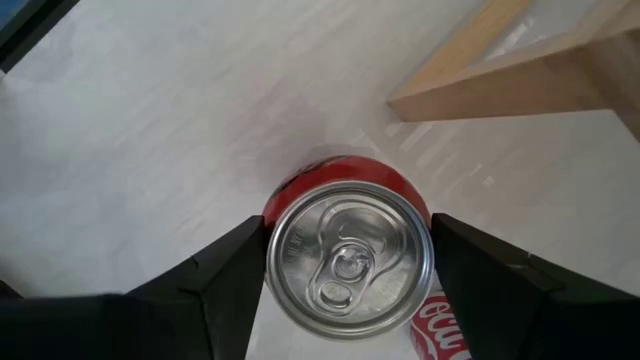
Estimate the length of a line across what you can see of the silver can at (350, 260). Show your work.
Physical size ≈ 5.2 cm
Endpoints: (350, 181), (350, 339)
Apparent size = 339 - 181 = 158 px
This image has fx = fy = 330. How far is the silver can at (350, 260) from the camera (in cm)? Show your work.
Depth = focal length * physical size / apparent size = 330 * 5.2 / 158 = 10.9 cm
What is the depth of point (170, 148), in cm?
21.5
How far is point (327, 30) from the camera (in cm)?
21.4
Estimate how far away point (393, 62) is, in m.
0.22
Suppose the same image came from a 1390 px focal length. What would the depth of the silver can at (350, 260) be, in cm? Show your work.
Depth = focal length * physical size / apparent size = 1390 * 5.2 / 158 = 45.7 cm
